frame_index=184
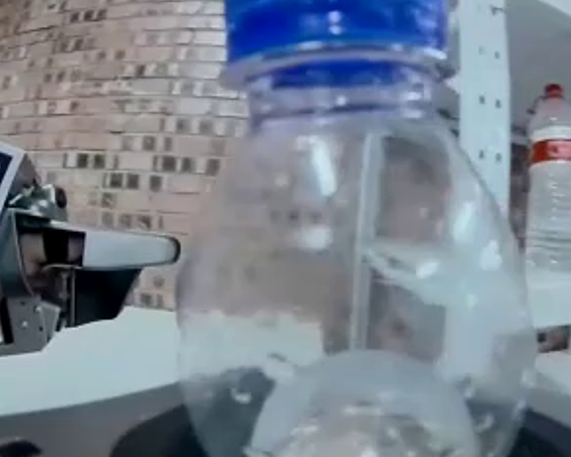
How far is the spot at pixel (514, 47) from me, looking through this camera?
~37.8 cm.

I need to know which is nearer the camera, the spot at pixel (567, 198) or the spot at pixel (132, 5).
The spot at pixel (567, 198).

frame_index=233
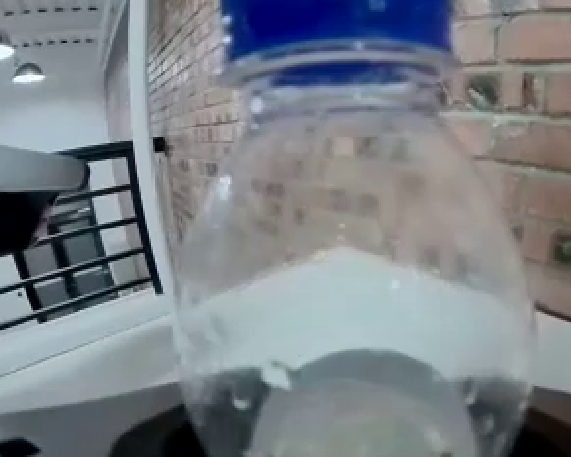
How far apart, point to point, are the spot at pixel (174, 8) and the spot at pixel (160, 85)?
~44.0 cm.

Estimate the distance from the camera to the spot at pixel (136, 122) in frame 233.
~136.6 cm.

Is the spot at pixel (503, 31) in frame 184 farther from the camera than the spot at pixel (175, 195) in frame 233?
No.

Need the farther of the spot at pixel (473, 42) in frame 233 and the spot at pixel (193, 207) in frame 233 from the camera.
The spot at pixel (193, 207) in frame 233.

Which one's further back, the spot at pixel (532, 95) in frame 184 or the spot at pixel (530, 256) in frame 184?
The spot at pixel (532, 95) in frame 184.

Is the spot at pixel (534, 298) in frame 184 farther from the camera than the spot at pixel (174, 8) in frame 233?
No.

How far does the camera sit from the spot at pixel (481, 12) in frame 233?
~26.1 cm.

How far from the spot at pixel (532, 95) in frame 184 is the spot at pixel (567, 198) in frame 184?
~38.7 cm.

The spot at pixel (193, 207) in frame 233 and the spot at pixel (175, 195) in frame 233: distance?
~32.4 cm.

